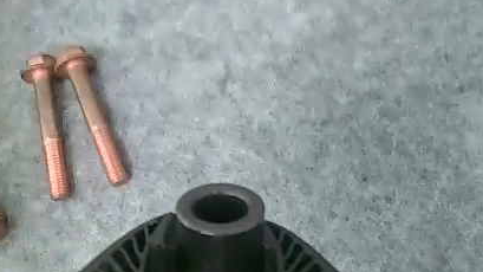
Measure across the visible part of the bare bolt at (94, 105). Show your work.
Actual span: about 7.1 cm
Edges: (66, 48), (128, 172)
Span in the image = sqrt((128 - 66)^2 + (172 - 48)^2) = 139 px
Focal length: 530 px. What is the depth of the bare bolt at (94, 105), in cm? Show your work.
Depth = focal length * actual span / span in the image = 530 * 7.1 / 139 = 27.1 cm
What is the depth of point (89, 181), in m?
0.26
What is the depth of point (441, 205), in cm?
22.0
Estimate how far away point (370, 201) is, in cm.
22.7
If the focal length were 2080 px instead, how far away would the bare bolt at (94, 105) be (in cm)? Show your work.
Depth = focal length * actual span / span in the image = 2080 * 7.1 / 139 = 106.2 cm
